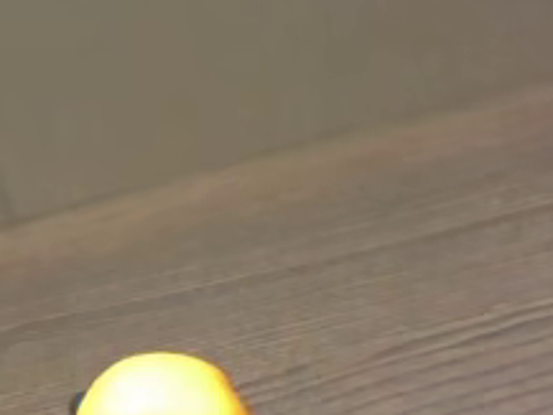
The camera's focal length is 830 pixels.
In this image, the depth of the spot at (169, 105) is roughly 0.606 meters.
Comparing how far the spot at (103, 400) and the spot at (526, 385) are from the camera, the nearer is the spot at (103, 400).
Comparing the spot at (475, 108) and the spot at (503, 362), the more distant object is the spot at (475, 108).
